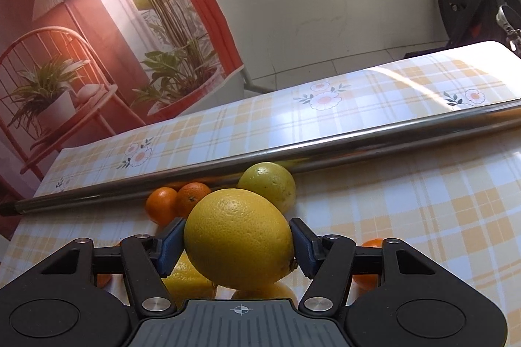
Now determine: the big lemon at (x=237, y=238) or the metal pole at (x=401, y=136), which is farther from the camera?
the metal pole
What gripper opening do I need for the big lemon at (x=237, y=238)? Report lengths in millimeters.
about 48mm
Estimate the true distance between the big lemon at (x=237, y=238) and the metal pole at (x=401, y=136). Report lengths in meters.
about 0.181m
